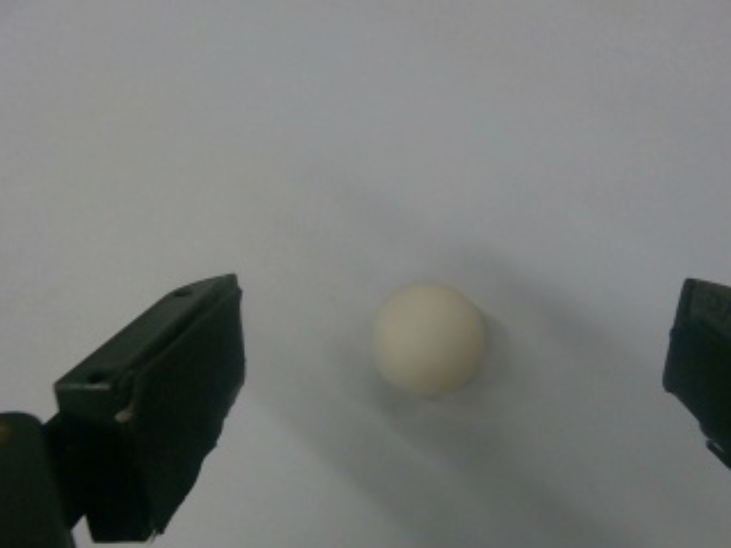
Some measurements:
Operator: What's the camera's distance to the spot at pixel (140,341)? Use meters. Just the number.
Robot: 0.07
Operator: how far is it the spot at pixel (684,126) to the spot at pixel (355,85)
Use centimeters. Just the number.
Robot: 16
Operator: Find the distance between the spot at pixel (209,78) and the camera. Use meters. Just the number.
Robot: 0.27
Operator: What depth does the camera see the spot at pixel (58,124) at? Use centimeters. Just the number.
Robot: 26
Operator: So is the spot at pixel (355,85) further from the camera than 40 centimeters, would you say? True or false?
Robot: false
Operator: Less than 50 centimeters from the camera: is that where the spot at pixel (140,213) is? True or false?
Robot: true
